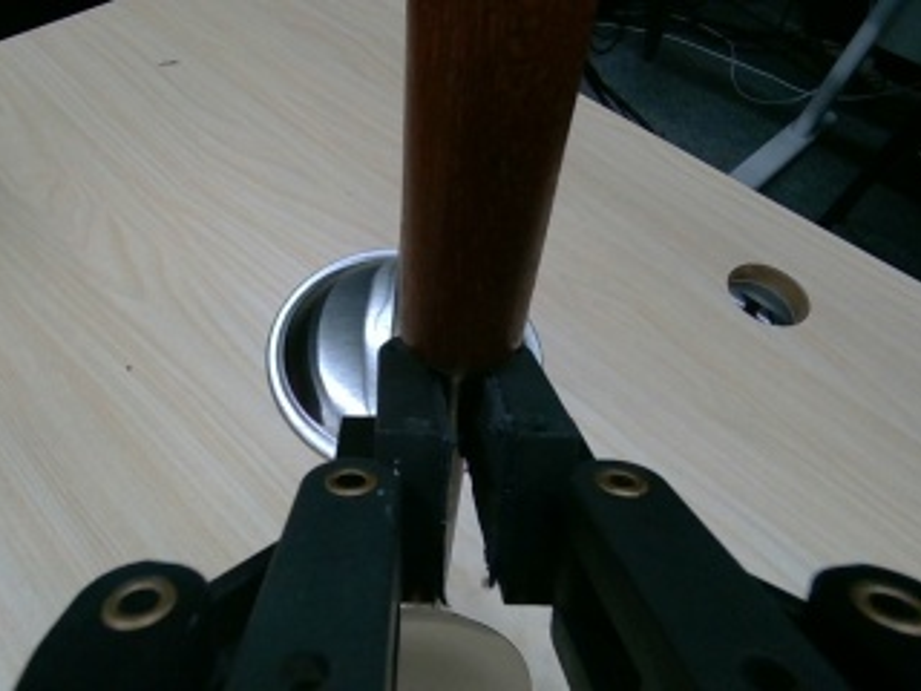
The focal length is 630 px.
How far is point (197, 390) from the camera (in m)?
0.322
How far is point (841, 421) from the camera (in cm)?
33.0
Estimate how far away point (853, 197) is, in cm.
101.3
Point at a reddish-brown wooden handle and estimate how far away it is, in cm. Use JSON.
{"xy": [496, 50], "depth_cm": 6.3}
